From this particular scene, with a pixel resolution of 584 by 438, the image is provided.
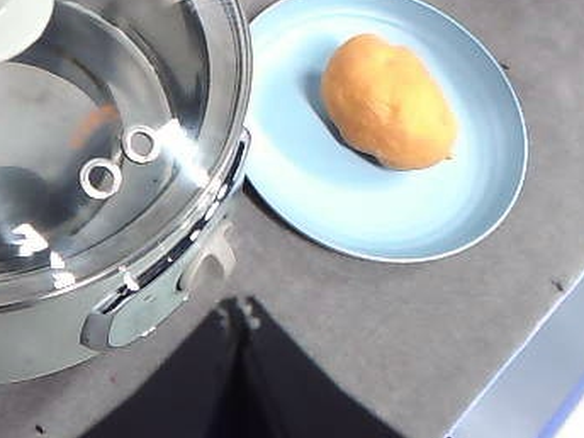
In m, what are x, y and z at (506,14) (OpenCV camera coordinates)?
(0.159, -0.153, 0.579)

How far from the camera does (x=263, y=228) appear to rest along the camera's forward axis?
46.5 cm

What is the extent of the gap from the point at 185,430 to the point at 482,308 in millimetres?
412

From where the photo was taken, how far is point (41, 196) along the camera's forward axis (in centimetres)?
39.6

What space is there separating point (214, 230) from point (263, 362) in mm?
238

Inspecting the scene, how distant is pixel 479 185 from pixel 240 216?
0.157m

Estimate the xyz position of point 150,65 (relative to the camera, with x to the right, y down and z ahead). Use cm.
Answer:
(-7.9, -8.6, 42.3)

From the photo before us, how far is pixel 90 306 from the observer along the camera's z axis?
0.309m

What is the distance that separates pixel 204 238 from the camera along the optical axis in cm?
33.5

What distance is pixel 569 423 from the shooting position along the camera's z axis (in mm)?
474

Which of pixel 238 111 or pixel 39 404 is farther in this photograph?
pixel 39 404

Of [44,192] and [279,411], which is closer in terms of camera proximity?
[279,411]

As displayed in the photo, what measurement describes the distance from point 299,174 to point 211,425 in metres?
0.384

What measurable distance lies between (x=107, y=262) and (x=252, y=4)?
0.944ft

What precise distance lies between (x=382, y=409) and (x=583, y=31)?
332mm

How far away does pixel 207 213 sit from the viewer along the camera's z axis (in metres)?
0.329

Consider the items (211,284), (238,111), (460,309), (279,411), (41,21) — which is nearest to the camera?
(279,411)

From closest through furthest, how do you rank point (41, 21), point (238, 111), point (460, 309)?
point (41, 21) < point (238, 111) < point (460, 309)

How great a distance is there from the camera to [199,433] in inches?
3.51

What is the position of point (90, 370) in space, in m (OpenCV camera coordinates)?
(-0.108, 0.081, 0.413)

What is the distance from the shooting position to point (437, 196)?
0.495m

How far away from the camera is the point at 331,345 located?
1.470 feet

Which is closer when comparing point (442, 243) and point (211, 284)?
point (211, 284)
